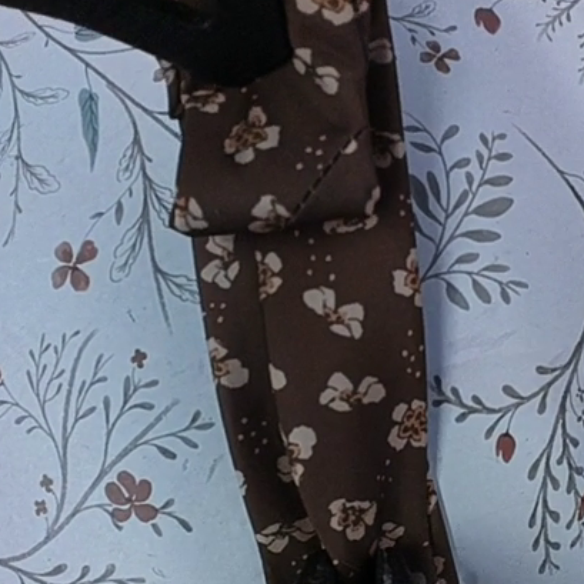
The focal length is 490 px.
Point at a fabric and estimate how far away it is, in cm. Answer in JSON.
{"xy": [293, 203], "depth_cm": 7.8}
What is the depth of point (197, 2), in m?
0.071
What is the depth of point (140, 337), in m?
0.105
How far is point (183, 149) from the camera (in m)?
0.079
